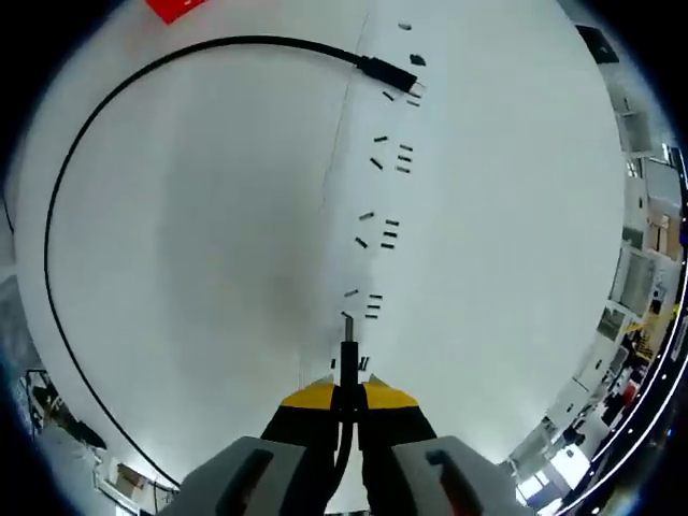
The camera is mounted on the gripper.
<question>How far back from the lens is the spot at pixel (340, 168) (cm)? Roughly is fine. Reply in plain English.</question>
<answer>Approximately 10 cm.</answer>
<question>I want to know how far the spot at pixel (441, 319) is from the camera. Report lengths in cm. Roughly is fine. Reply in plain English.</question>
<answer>14 cm, roughly.</answer>
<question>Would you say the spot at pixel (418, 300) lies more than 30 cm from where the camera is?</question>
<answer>no</answer>
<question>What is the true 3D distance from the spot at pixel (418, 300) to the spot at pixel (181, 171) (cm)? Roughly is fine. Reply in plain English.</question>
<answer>16 cm</answer>
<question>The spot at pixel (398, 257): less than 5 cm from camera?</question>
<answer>no</answer>
